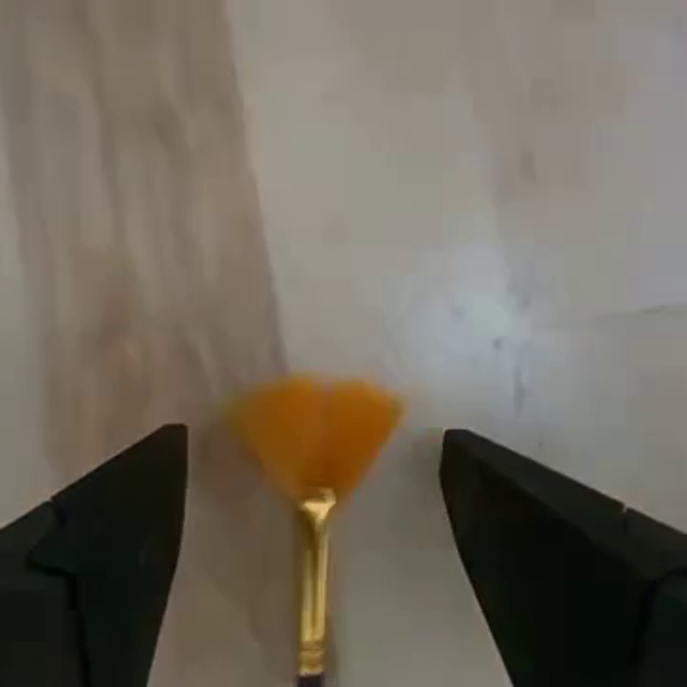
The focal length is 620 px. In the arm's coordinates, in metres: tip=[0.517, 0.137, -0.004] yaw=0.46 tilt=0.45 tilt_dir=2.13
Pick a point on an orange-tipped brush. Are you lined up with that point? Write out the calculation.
Orange-tipped brush: at (313, 437)
Spot straight below the gripper: (320, 451)
Error right in the image ≈ -0.002 m
Error up in the image ≈ 0.003 m
Image right, in the arm's axes = (cos(yaw), sin(yaw)) = (cos(0.46), sin(0.46)) = (0.896, 0.444)
Image up, in the arm's axes = (-sin(yaw), cos(yaw)) = (-0.444, 0.896)
Move = error right × image right + error up × image up = -0.002 × (0.896, 0.444) + 0.003 × (-0.444, 0.896) = (-0.003, 0.002) m
Target = tip + move = (0.517, 0.137) + (-0.003, 0.002) = (0.514, 0.139) m
Length of the move = √((-0.003)² + 0.002²) = 0.004 m
Lined up (within 0.02 m)? 0.004 < 0.02, so yes
